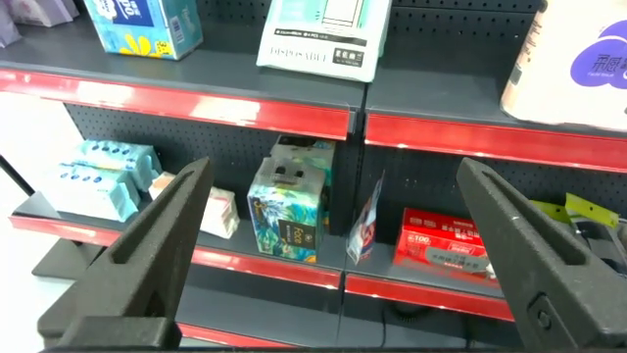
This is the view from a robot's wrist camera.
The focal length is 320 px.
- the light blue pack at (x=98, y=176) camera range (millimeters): 754
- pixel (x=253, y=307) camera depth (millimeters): 998
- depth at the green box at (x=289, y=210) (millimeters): 598
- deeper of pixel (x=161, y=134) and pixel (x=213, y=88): pixel (x=161, y=134)
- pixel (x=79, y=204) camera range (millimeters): 766
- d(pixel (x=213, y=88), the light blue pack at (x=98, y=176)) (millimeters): 497
